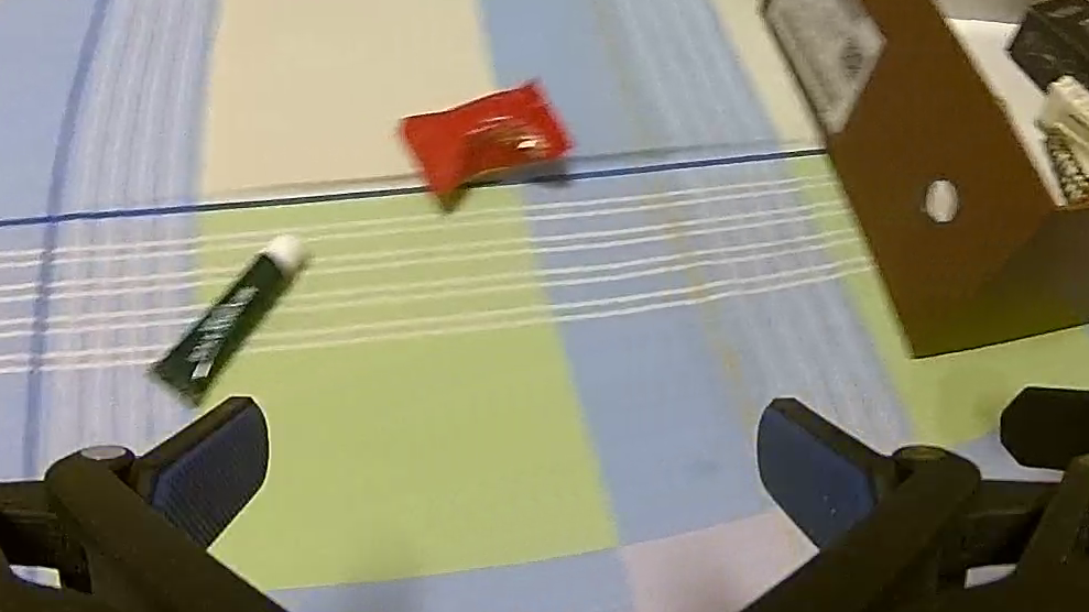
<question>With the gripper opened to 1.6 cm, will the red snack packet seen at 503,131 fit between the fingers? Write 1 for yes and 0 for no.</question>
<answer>0</answer>
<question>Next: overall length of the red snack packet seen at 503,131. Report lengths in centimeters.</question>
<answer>6.6 cm</answer>
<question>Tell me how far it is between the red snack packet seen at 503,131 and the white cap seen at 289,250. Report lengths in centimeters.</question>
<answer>10.7 cm</answer>
